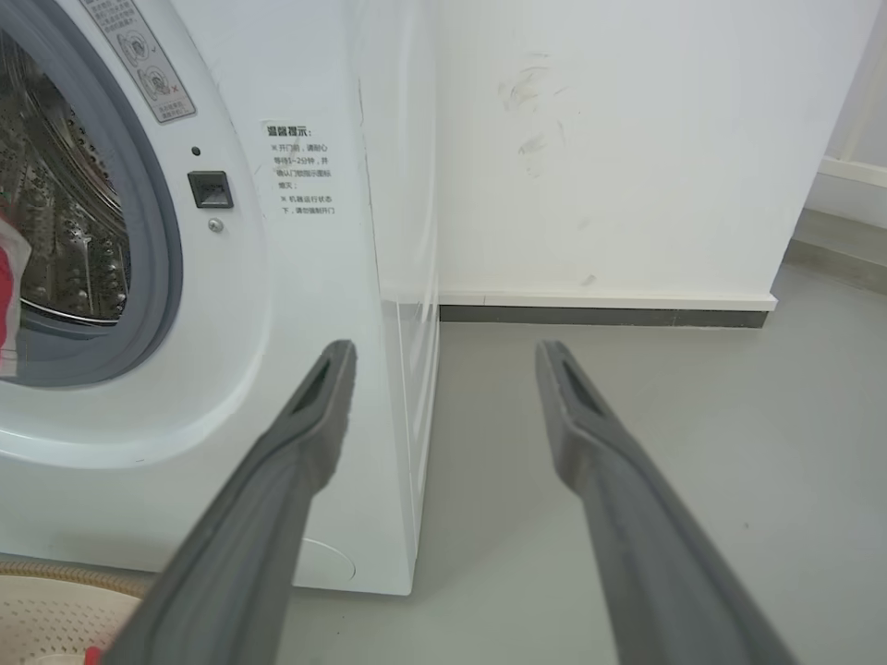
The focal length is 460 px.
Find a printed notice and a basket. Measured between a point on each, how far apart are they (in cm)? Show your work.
Printed notice: at (302, 164), depth: about 24.3 cm
Basket: at (10, 612), depth: about 44.0 cm
Gap in the image plane: about 52.6 cm
Depth gap = 44.0 - 24.3 = 19.7 cm
Distance = sqrt(gap in the image plane^2 + depth gap^2) = sqrt(52.6^2 + 19.7^2) = 56.2 cm
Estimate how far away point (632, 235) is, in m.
0.88
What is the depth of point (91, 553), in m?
0.52
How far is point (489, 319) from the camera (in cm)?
101.2
